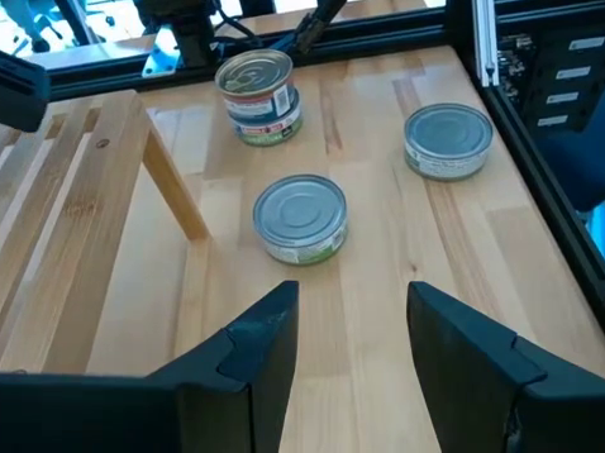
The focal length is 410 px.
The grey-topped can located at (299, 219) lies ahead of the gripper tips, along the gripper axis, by 10 inches.
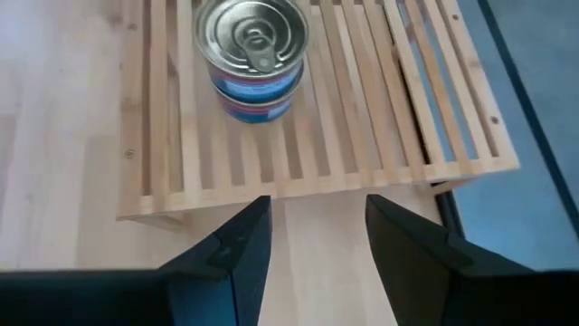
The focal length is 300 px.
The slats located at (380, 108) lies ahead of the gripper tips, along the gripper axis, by 9 inches.
